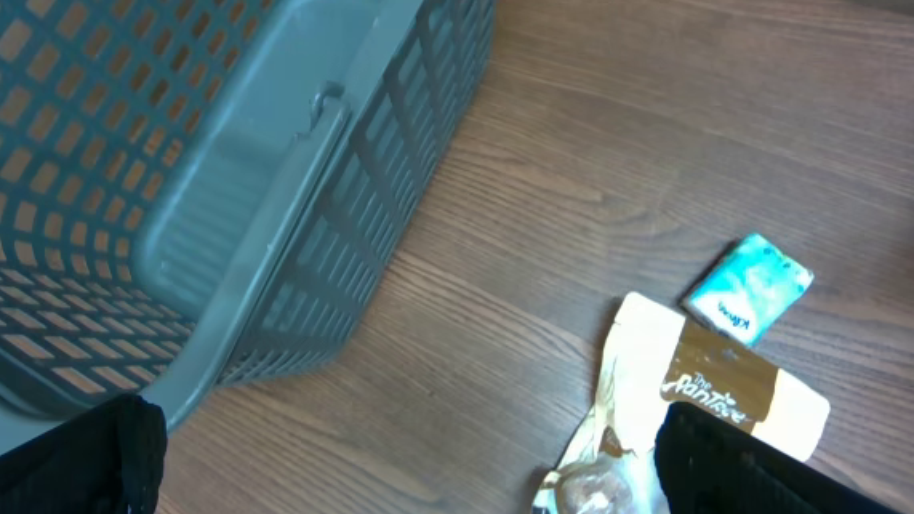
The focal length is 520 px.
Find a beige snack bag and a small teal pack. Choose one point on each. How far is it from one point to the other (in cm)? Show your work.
Beige snack bag: pixel (671, 362), depth ≈ 35.8 cm
Small teal pack: pixel (757, 281), depth ≈ 37.7 cm
Difference across the image ≈ 9.2 cm
Depth difference = 37.7 - 35.8 = 1.9 cm
Total distance = √(difference across the image² + depth difference²) = √(9.2² + 1.9²) = 9.4 cm
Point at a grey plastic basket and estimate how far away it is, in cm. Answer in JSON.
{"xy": [176, 112], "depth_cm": 47.3}
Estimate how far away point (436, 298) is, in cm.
44.9
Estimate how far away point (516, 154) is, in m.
0.472
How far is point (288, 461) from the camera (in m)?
0.436
